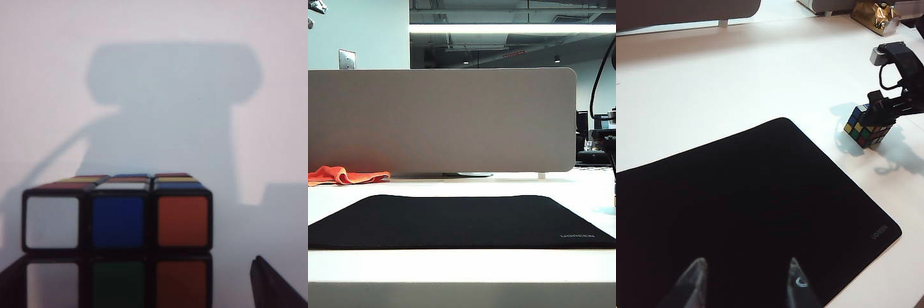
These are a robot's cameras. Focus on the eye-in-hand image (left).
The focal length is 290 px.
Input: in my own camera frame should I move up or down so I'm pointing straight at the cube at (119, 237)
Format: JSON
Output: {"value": "up"}
